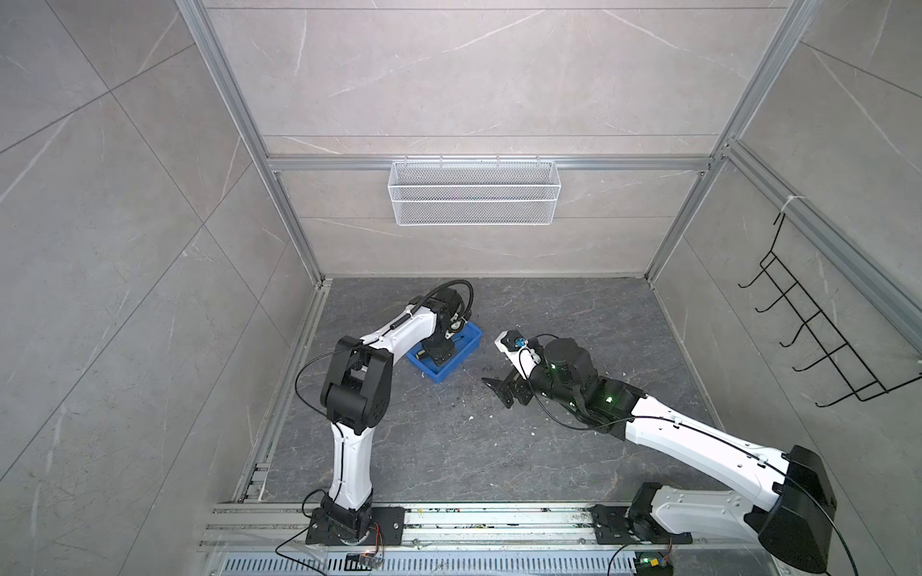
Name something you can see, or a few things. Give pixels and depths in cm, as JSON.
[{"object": "aluminium base rail", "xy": [453, 539], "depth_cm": 74.0}, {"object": "aluminium frame profile", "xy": [195, 13], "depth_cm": 68.9}, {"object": "white wire mesh basket", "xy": [441, 188], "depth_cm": 92.9}, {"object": "black wire hook rack", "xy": [853, 391], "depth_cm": 60.7}]
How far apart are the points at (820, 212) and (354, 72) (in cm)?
100.6
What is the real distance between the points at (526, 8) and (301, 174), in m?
0.683
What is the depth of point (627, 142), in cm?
91.3
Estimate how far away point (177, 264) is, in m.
0.673
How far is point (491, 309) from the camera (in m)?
1.143
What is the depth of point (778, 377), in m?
0.784
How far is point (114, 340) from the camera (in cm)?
55.6
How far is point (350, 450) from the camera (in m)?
0.578
